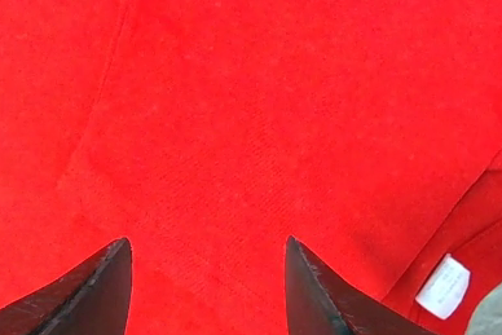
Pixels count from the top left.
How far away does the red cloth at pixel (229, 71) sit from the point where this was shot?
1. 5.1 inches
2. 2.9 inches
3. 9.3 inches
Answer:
3.
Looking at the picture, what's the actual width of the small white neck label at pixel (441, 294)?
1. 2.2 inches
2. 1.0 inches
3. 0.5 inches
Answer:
2.
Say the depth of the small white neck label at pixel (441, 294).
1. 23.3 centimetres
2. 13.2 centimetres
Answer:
1.
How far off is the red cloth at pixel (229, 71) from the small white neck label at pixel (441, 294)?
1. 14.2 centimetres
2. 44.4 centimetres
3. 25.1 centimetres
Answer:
1.
